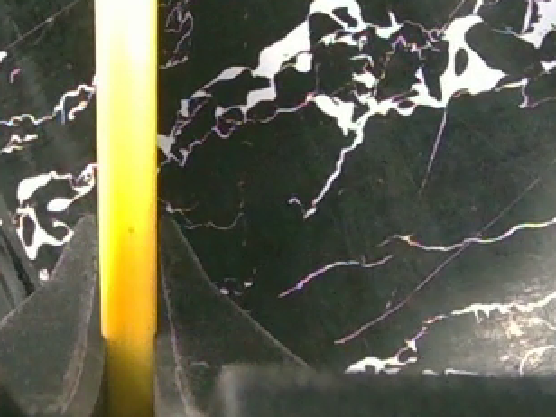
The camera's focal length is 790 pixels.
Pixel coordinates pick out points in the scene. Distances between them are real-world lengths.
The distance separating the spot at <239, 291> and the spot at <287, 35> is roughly 0.116 m.
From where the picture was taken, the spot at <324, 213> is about 0.329 m away.
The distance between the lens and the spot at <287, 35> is 0.313 m.
